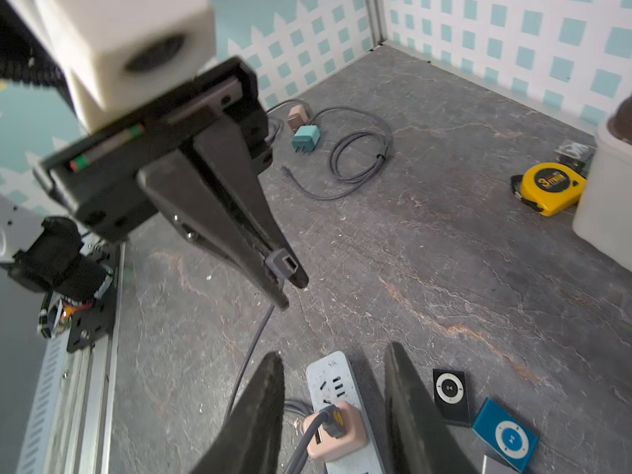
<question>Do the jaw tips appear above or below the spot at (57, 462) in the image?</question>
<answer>In the image, the jaw tips are above the spot at (57, 462).</answer>
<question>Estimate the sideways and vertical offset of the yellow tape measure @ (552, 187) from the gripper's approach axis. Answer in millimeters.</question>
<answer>It's 254 mm right and 48 mm down.</answer>
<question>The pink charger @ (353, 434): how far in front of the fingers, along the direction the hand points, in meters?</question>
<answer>Roughly 0.067 m.</answer>
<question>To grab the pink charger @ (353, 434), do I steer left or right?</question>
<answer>Confirmed: right.</answer>
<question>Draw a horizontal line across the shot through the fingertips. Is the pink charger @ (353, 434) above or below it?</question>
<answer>The pink charger @ (353, 434) appears below the fingertips in the shot.</answer>
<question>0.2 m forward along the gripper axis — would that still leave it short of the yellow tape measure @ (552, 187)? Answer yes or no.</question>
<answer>yes</answer>
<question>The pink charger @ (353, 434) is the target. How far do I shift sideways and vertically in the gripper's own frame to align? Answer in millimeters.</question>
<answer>The gripper should go 18 mm right and 155 mm down.</answer>
